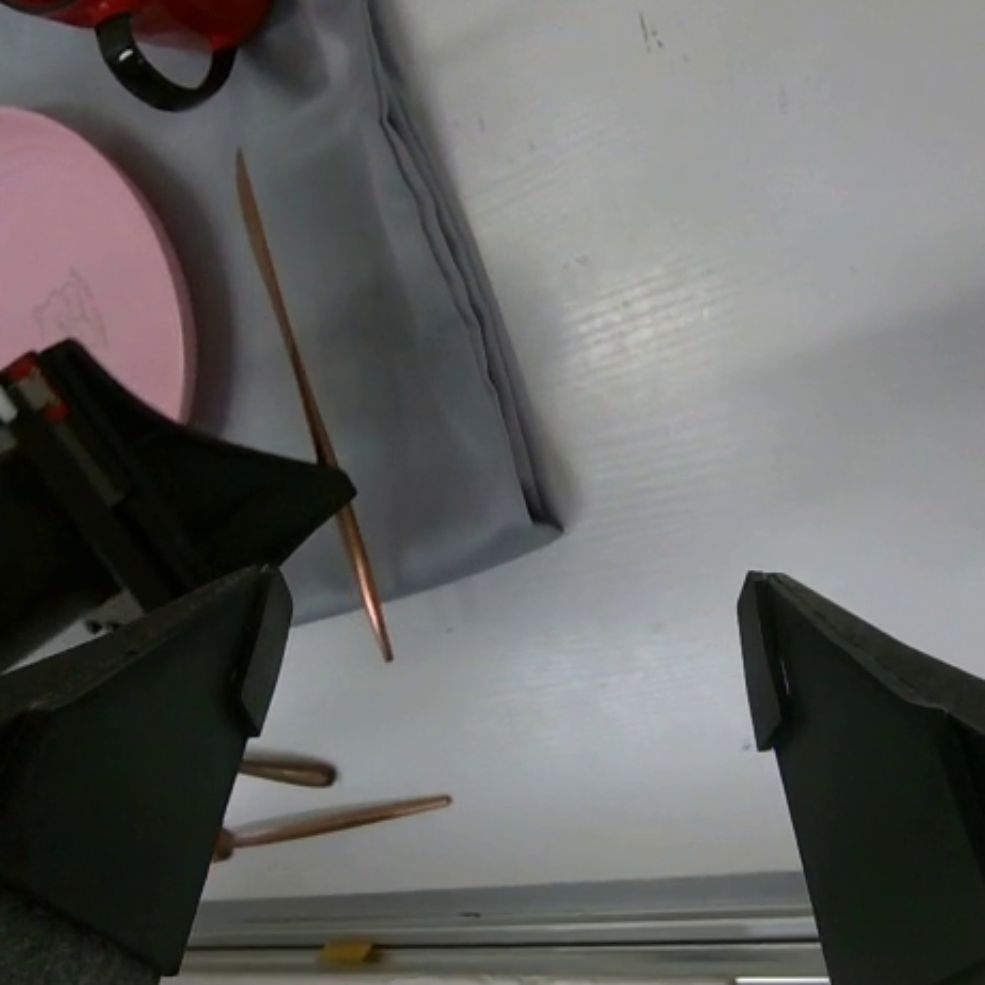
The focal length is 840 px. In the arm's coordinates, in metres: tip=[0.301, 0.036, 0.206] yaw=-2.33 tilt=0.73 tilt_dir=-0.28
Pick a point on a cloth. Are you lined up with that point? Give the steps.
Cloth: at (383, 278)
Going straight down, the gripper lands at: (720, 423)
Offset right in the picture ≈ -0.141 m
Offset up in the picture ≈ 0.053 m
Picture right, in the arm's axes = (cos(yaw), sin(yaw)) = (cos(-2.33), sin(-2.33)) = (-0.688, -0.725)
Picture up, in the arm's axes = (-sin(yaw), cos(yaw)) = (0.725, -0.688)
Move = offset right × picture right + offset up × picture up = -0.141 × (-0.688, -0.725) + 0.053 × (0.725, -0.688) = (0.135, 0.066) m
New position = tip + move = (0.301, 0.036) + (0.135, 0.066) = (0.436, 0.102) m
Length of the move = √(0.135² + 0.066²) = 0.150 m
Lined up (within 0.02 m)? 0.150 ≥ 0.02, so no
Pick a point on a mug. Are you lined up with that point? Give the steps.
Mug: at (212, 11)
Going straight down, the gripper lands at: (720, 423)
Offset right in the picture ≈ -0.193 m
Offset up in the picture ≈ 0.154 m
Picture right, in the arm's axes = (cos(yaw), sin(yaw)) = (cos(-2.33), sin(-2.33)) = (-0.688, -0.725)
Picture up, in the arm's axes = (-sin(yaw), cos(yaw)) = (0.725, -0.688)
Move = offset right × picture right + offset up × picture up = -0.193 × (-0.688, -0.725) + 0.154 × (0.725, -0.688) = (0.244, 0.034) m
New position = tip + move = (0.301, 0.036) + (0.244, 0.034) = (0.545, 0.070) m
Length of the move = √(0.244² + 0.034²) = 0.246 m
Lined up (within 0.02 m)? 0.246 ≥ 0.02, so no
